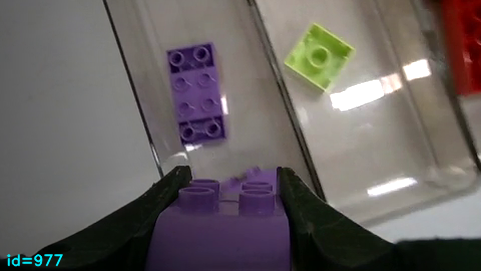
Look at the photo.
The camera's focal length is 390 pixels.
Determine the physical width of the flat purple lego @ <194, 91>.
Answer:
3 centimetres, roughly.
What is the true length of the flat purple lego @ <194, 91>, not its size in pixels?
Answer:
Looks like 6 centimetres.
